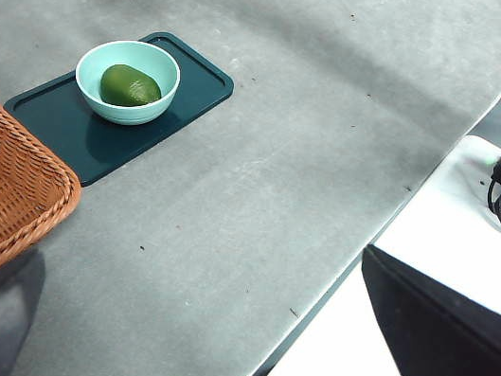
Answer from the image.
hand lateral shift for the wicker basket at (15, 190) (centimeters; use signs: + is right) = -20.0
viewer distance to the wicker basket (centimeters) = 45.2
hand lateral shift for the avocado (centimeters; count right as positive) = -9.3
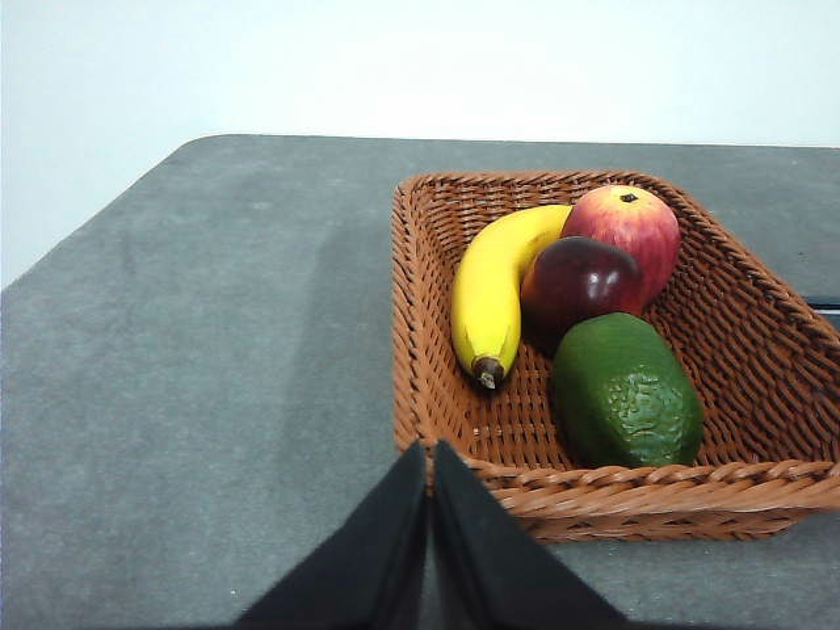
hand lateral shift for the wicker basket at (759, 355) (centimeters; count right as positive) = 15.7
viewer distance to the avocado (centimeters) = 23.9
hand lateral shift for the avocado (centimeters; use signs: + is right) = 7.8
